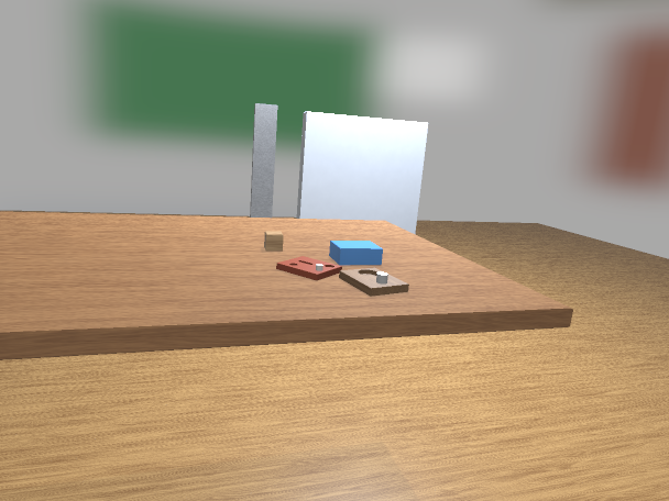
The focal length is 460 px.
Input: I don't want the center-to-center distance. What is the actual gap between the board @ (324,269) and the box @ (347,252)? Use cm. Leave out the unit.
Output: 3.1
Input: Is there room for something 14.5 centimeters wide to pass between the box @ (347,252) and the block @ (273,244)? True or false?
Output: False.
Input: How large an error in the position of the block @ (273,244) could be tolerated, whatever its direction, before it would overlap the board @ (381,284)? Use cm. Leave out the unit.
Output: 17.4
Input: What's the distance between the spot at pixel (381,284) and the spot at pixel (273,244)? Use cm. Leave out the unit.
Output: 26.2
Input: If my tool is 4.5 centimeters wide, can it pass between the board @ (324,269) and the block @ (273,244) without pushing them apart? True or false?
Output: True.
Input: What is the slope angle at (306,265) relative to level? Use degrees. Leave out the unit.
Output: 1
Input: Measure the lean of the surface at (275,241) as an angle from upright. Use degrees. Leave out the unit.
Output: 2
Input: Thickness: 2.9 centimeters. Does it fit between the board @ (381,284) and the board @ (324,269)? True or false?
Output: False.
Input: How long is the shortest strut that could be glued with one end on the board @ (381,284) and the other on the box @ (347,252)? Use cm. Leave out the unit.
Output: 5.4
